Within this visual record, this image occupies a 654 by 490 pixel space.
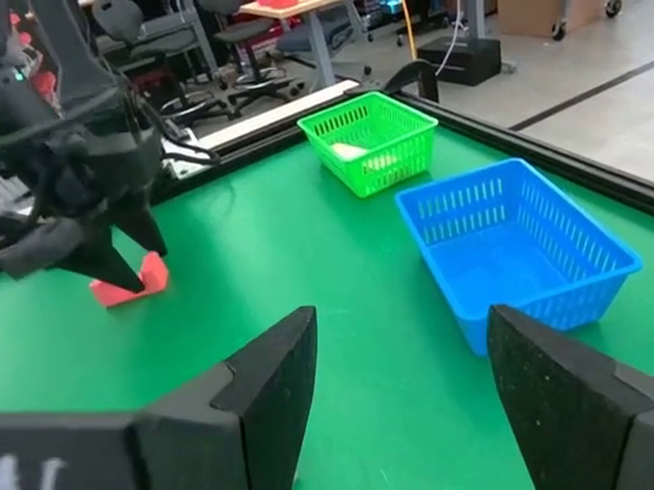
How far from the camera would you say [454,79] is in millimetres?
2958

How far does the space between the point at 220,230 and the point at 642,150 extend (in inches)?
81.69

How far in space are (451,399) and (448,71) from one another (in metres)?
3.060

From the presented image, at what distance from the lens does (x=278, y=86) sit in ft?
11.030

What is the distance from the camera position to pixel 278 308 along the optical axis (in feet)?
1.231

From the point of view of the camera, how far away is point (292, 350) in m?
0.080

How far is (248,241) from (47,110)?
20.3 centimetres

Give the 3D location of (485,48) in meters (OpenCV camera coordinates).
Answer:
(1.031, -1.277, 2.782)

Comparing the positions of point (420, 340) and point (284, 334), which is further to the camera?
point (420, 340)

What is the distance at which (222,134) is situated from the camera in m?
0.719

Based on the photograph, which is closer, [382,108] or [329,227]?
[329,227]

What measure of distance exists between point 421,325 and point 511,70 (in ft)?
10.305

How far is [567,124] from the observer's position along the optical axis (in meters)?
2.196

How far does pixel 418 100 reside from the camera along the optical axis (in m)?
0.619

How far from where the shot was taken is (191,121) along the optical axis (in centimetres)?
338.6

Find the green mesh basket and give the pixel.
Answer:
(369, 140)

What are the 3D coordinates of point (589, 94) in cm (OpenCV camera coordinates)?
(148.8, -85.5, 238.7)

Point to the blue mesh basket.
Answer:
[518,252]

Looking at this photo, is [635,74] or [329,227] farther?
[635,74]
